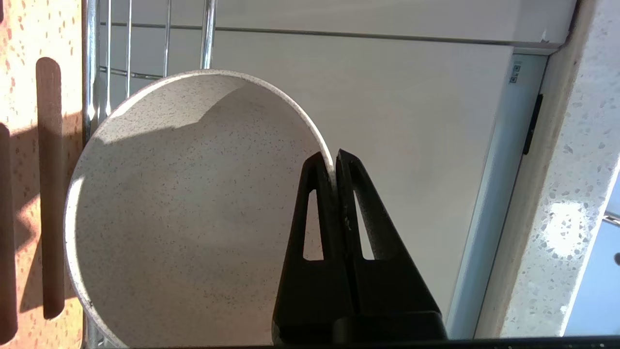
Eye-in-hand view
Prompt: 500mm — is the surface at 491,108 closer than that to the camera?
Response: yes

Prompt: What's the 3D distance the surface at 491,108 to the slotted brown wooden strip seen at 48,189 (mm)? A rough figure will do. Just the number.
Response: 289

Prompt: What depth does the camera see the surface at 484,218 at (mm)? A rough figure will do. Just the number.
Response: 299

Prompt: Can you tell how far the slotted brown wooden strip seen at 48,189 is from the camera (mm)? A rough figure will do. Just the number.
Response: 130

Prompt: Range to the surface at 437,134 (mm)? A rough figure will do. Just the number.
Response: 263

